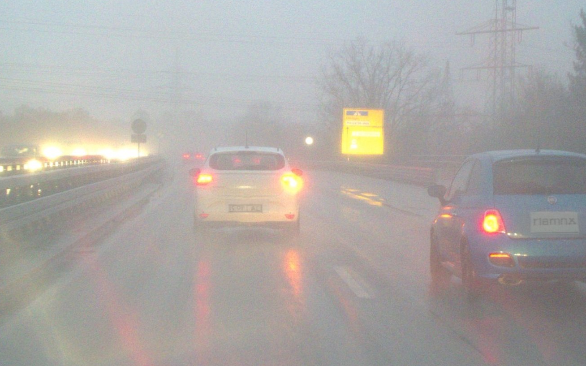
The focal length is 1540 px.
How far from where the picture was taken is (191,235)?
76.6 feet

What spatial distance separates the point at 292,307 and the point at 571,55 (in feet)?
34.0

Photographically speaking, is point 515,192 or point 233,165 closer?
point 515,192

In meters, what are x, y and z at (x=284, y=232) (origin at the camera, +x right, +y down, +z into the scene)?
(-0.12, 0.75, 23.49)

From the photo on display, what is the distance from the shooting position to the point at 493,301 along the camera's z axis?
45.3 feet

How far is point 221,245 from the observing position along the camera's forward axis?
76.9ft

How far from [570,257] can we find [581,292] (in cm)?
32

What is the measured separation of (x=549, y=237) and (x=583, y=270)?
0.41 metres

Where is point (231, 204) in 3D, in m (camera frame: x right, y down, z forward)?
(-0.94, 0.33, 23.46)

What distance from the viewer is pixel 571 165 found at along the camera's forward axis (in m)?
13.8

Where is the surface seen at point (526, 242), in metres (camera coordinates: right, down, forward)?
(2.08, 0.53, 13.79)

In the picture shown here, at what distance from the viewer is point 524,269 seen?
13635 mm

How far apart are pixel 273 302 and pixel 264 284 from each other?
1.03 ft

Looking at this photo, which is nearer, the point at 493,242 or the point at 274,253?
the point at 493,242

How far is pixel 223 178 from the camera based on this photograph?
23.4m

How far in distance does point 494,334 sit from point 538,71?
92.4 inches

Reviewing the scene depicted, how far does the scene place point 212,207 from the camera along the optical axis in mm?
23444

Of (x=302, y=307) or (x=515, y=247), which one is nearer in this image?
(x=515, y=247)

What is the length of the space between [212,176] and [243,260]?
1373mm

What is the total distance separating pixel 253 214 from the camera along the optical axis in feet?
76.7

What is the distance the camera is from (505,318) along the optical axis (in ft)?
45.1
